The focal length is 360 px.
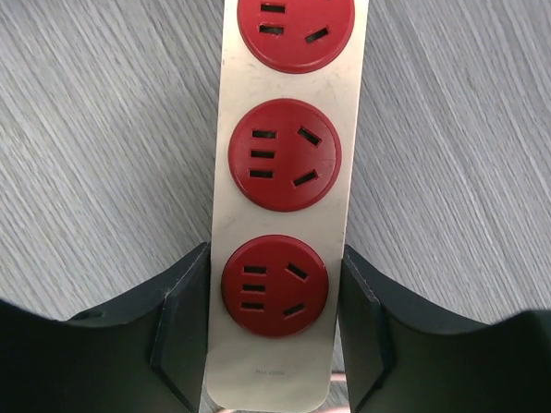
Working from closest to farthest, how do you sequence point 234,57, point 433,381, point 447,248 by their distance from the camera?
point 433,381, point 234,57, point 447,248

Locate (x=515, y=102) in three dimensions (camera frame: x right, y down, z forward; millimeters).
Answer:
(113, -49, 168)

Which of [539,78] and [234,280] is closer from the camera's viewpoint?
[234,280]

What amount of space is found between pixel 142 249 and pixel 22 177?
54 millimetres

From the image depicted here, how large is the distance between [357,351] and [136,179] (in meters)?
0.107

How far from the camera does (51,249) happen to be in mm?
147

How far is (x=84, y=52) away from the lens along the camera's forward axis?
14.5cm

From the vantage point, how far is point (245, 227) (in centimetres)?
11.7

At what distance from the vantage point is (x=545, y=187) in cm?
17.1

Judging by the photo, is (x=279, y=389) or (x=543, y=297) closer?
(x=279, y=389)

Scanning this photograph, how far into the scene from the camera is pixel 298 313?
0.118m

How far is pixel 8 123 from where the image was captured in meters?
0.143

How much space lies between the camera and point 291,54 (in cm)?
10.8

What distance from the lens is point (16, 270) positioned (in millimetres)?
146

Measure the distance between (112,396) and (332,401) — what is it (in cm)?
12.8

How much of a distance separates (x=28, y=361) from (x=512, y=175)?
19.3 centimetres

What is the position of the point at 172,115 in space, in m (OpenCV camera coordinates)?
(-0.043, -0.038, 0.150)

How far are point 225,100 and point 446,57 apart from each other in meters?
0.112

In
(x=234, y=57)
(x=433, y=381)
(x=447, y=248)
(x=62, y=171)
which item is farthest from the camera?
(x=447, y=248)

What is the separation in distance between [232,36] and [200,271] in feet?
0.242

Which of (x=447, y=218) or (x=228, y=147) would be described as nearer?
(x=228, y=147)

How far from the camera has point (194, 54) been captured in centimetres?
15.0

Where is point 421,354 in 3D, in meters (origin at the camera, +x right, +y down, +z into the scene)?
(0.025, 0.025, 0.060)
